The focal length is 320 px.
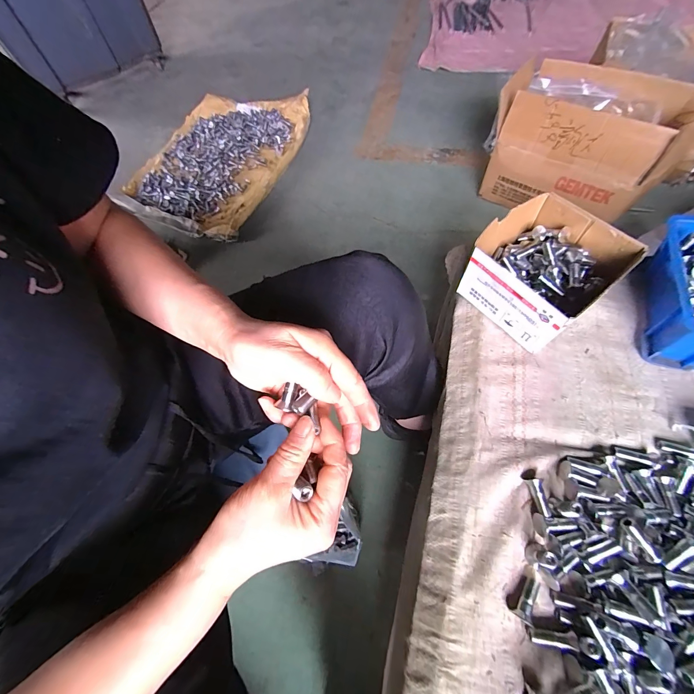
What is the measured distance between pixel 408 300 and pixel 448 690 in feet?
1.068

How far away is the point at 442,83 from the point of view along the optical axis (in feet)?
4.514

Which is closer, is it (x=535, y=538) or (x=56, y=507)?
(x=56, y=507)

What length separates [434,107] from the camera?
130.9 centimetres

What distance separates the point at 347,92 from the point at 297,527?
1.722 m

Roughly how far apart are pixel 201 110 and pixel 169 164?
0.350 metres

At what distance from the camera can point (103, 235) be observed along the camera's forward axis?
0.884ft

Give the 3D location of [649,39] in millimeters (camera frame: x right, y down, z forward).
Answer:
(743, -756, 787)

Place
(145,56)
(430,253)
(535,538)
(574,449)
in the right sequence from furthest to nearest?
(145,56) → (430,253) → (574,449) → (535,538)

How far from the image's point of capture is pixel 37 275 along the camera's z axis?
168mm

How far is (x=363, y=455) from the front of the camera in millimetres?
645

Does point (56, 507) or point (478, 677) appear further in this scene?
point (478, 677)

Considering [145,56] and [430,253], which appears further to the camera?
[145,56]

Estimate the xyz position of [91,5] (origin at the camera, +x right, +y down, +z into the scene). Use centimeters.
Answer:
(-107.8, -144.1, 135.0)

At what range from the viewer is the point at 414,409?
47.8 cm

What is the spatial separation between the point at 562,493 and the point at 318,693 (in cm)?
47.6

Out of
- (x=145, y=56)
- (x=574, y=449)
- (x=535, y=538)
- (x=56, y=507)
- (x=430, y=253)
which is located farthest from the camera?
(x=145, y=56)

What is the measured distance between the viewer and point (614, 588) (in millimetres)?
276

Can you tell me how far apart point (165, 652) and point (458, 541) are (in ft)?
0.797

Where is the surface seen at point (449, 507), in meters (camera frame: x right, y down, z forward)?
(0.104, 0.162, 0.324)

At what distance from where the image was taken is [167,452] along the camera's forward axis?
0.320 metres

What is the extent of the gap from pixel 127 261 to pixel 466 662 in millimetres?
436

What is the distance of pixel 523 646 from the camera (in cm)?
27.2
